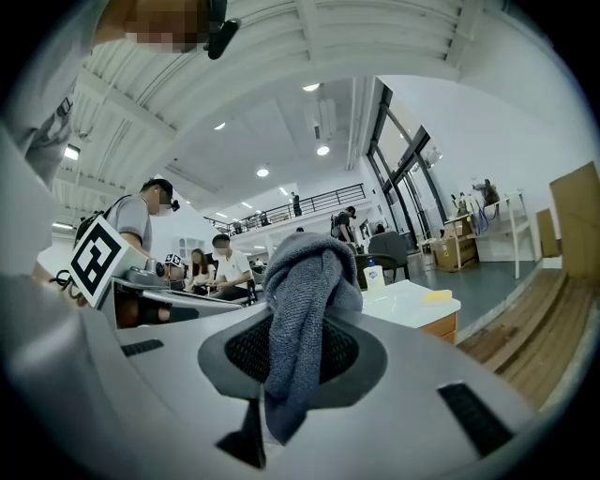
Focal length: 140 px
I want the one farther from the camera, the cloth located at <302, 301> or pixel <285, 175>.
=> pixel <285, 175>
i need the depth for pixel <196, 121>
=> 2.85 meters
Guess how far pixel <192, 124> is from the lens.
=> 2.87 meters
